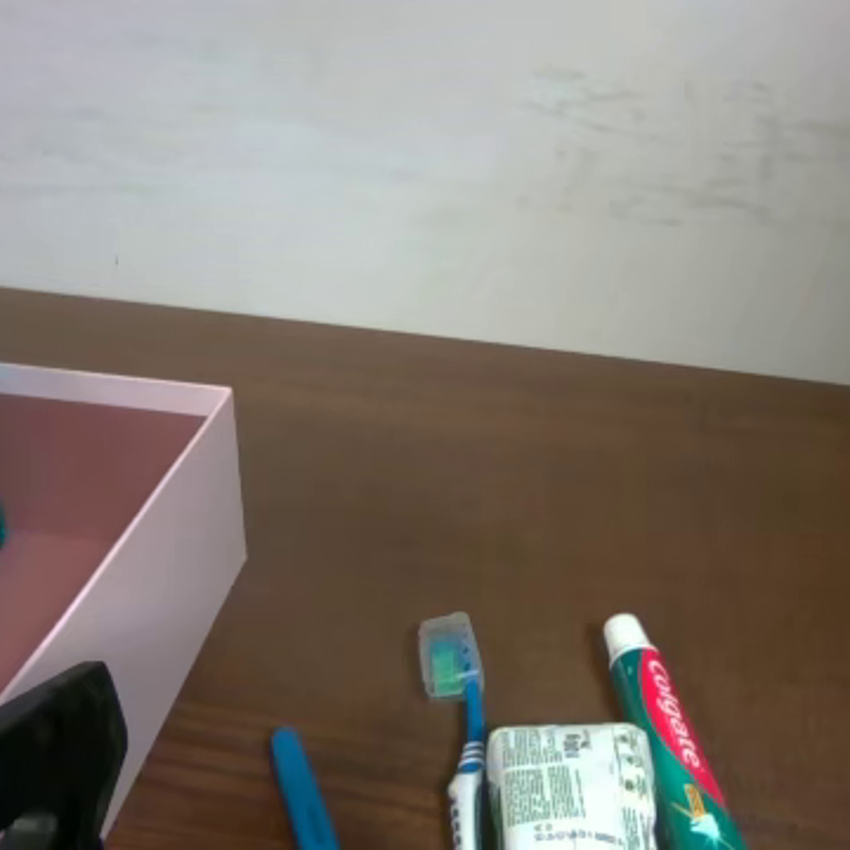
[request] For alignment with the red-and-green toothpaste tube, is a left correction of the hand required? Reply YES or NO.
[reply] NO
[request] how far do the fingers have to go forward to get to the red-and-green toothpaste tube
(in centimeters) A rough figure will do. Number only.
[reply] 11
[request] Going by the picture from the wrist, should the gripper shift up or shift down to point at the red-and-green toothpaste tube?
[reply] down
